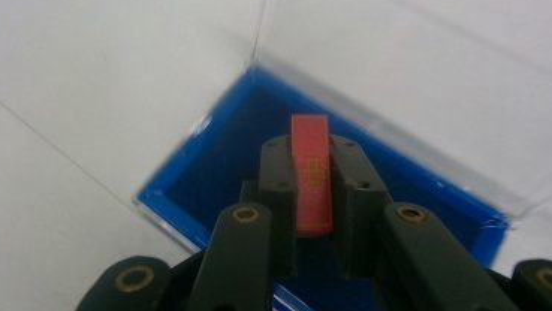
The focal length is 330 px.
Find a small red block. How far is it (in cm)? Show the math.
Pixel: (310, 171)
Edges: (309, 113), (313, 234)
Span in pixels = sqrt((313 - 309)^2 + (234 - 113)^2) = 121 px
Physical span: about 3.7 cm
Depth = focal length * physical span / span in pixels = 330 * 3.7 / 121 = 10.1 cm
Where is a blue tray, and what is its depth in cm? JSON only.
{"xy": [210, 160], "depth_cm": 14.4}
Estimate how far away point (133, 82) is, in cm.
17.6
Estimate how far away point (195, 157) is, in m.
0.144
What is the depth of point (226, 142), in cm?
14.7
